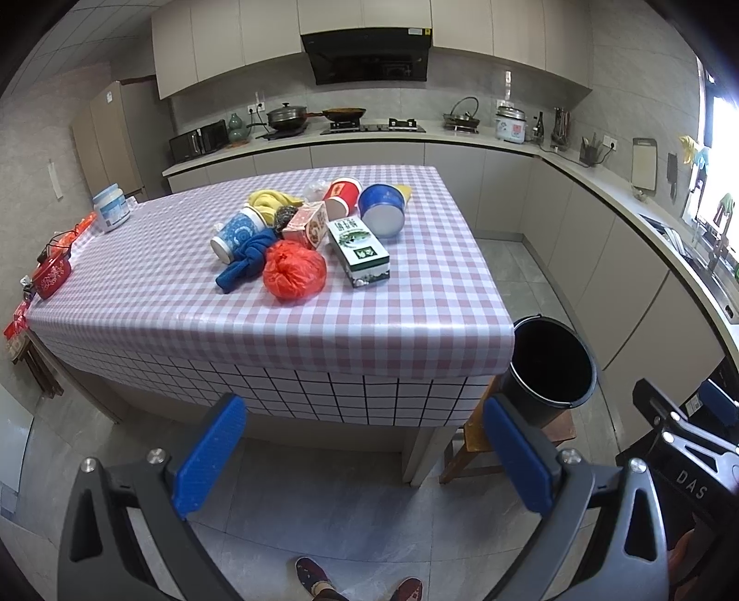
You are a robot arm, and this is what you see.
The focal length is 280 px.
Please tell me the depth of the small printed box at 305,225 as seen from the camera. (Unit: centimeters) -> Approximately 40.0 cm.
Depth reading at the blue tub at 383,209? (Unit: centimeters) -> Its depth is about 40.7 cm.
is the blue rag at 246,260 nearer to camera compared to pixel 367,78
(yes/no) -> yes
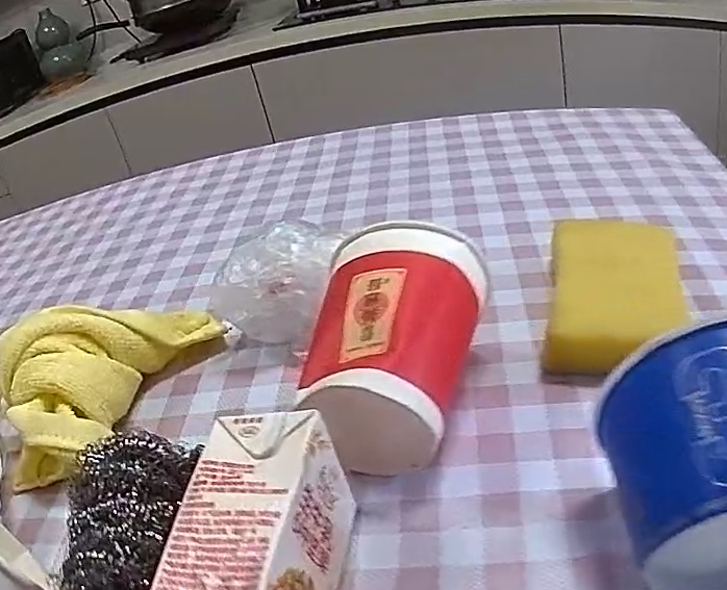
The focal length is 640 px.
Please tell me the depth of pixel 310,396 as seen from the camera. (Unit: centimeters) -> Approximately 21.5 cm.
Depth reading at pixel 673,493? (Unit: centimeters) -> Its depth is about 14.3 cm.
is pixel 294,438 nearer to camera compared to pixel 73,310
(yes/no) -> yes
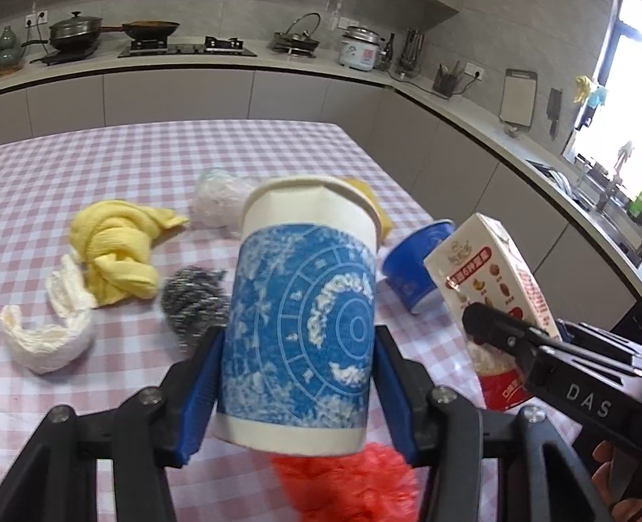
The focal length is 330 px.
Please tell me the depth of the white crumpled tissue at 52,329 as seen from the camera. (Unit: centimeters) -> Approximately 15.7 cm.
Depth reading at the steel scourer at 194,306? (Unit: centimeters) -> Its depth is about 19.9 cm.
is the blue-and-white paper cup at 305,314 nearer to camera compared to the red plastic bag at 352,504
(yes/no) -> yes
